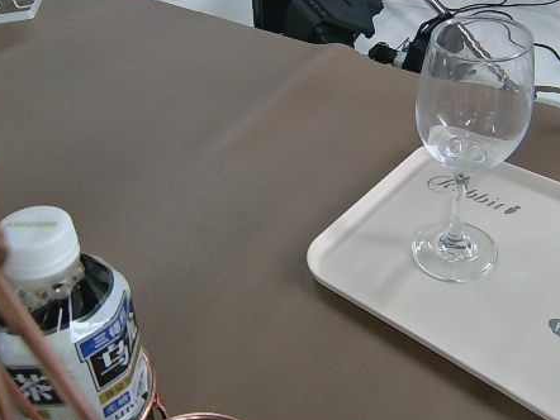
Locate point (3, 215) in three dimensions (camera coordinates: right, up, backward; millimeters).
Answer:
(-274, -5, -595)

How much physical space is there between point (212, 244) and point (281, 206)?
0.249 ft

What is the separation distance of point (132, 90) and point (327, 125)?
0.887 ft

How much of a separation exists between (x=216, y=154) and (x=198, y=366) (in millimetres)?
260

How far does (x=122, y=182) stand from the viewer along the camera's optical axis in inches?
24.18

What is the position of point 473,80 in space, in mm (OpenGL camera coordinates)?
(117, 79, -346)

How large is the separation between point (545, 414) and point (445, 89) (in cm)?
21.5

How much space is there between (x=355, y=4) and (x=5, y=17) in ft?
1.880

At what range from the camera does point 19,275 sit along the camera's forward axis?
9.48 inches

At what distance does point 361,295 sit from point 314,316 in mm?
42

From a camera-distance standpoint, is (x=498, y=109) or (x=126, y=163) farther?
(x=126, y=163)

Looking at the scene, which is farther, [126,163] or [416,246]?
[126,163]

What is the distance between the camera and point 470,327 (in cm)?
43.2

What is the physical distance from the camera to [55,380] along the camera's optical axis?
15.6 cm

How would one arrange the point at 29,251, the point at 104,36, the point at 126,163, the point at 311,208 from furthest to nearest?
the point at 104,36 > the point at 126,163 > the point at 311,208 > the point at 29,251

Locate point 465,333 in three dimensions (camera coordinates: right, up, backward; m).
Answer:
(0.137, -0.091, -0.428)

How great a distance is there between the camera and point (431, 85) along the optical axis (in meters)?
0.368

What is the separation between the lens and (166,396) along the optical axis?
0.423 metres

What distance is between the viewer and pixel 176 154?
64.0 cm

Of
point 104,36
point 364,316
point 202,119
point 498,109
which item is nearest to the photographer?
point 498,109

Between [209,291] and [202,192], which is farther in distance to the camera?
[202,192]

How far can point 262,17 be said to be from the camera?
0.881 metres

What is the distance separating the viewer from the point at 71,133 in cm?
69.6
